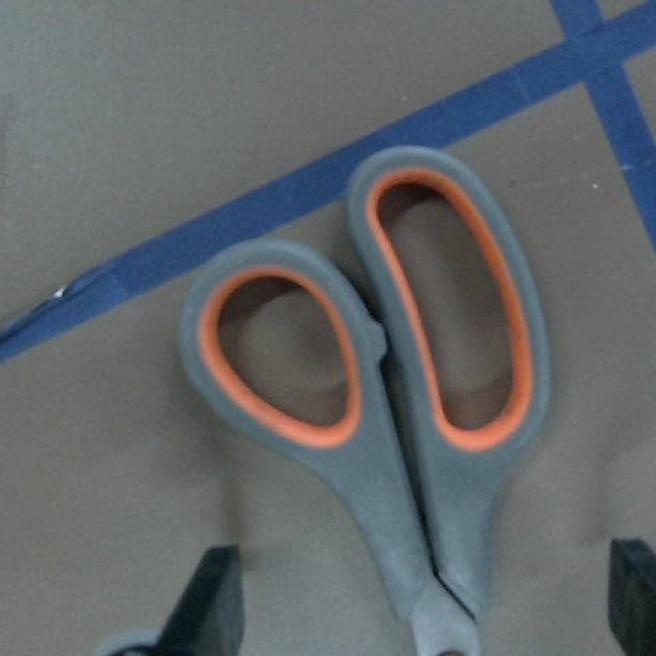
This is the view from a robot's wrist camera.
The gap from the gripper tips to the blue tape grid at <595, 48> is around 129 mm.
